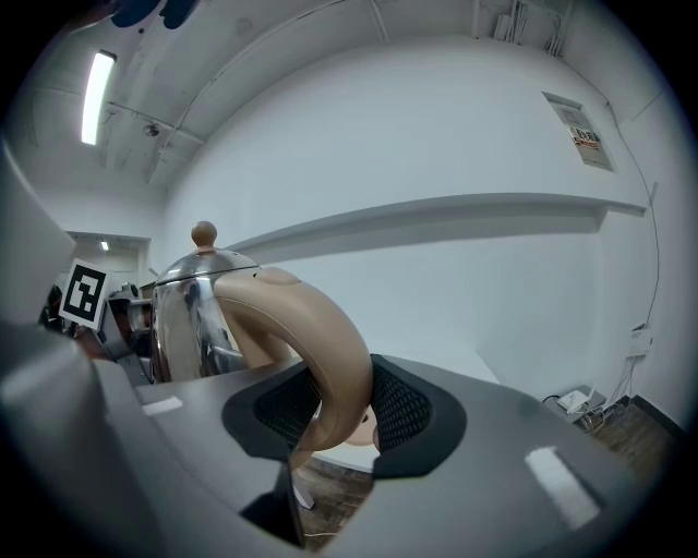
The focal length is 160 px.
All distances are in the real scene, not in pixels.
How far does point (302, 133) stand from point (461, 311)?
1.259 meters

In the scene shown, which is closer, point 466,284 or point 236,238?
point 466,284

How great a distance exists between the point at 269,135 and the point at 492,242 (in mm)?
1440

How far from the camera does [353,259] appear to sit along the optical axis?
2.726 ft

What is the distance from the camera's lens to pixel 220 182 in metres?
1.014

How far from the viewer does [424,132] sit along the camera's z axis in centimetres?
54.8

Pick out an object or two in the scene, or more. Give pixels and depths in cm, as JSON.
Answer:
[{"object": "tan handle", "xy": [322, 359], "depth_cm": 7.8}]

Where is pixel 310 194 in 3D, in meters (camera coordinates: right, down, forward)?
(-0.189, -0.392, 0.728)

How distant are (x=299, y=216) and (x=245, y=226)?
16.43 inches

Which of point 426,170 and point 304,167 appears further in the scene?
point 304,167

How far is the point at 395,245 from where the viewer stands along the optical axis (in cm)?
76.1

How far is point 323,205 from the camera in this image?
70.4 cm

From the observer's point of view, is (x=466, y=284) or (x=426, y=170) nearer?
(x=426, y=170)

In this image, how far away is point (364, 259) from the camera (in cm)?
81.2

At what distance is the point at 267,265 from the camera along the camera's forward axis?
3.356 feet

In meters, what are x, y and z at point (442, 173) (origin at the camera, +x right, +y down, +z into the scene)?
(0.362, -0.404, 0.536)

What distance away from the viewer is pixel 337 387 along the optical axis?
0.262 feet

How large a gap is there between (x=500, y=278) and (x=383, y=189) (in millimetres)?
663
